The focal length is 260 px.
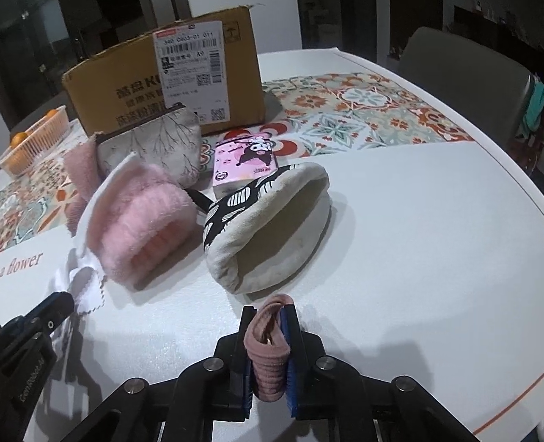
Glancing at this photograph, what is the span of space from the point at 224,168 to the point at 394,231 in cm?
14.1

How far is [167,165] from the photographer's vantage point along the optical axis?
0.22m

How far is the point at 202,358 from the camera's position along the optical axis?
0.13m

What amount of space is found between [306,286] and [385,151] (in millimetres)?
178

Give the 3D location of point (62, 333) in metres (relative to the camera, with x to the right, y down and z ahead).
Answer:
(-0.171, 0.087, 0.146)

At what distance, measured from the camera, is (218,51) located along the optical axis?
23.3 centimetres

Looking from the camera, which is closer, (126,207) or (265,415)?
(265,415)

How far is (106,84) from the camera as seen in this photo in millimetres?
225

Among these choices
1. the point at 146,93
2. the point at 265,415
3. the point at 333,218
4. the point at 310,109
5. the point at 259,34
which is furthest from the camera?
the point at 259,34

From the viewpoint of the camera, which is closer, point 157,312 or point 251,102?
point 157,312

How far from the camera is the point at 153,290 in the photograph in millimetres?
168

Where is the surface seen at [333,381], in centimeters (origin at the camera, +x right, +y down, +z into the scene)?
(1.9, 4.7, 6.6)

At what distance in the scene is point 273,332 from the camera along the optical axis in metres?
0.10

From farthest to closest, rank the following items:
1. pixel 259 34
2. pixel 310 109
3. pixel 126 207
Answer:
pixel 259 34
pixel 310 109
pixel 126 207

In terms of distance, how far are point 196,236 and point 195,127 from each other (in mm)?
102

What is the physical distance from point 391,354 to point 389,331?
0.046 feet

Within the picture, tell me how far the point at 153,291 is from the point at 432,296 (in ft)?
0.63

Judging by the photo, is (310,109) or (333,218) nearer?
(333,218)

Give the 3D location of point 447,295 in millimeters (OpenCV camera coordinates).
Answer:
(117, 46, 140)

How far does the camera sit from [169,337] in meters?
0.14

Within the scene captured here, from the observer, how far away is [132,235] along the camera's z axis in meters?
0.15

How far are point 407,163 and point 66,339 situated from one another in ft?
1.14

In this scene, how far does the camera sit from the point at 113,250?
145 millimetres
